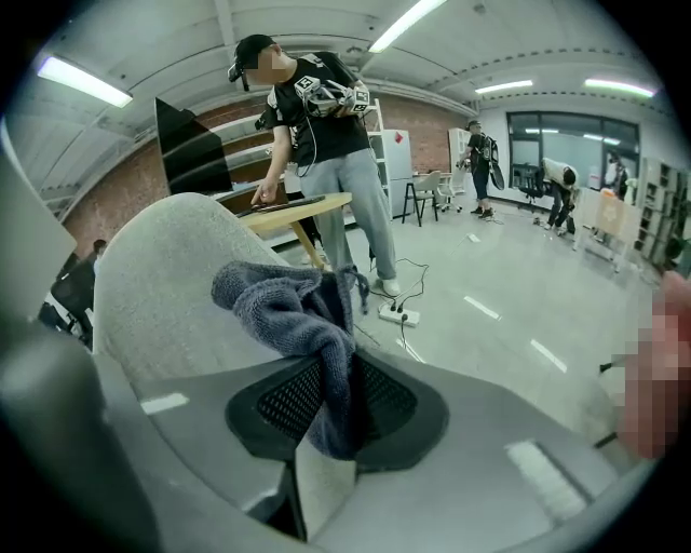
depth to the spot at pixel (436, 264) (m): 1.26
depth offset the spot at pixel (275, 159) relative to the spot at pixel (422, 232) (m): -1.17
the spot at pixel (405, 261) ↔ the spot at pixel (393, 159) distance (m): 1.79
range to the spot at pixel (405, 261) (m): 1.37
